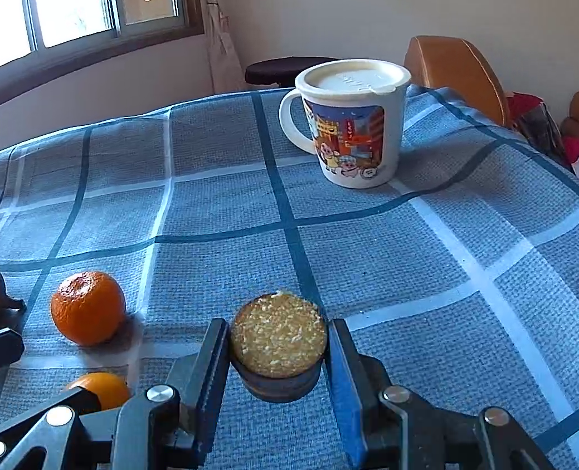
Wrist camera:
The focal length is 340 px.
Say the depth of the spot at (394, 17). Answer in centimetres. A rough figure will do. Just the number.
181

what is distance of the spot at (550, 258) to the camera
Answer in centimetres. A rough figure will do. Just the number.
16

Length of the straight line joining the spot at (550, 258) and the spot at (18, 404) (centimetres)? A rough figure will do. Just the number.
32

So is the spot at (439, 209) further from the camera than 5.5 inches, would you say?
yes

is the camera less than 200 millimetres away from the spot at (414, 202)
no

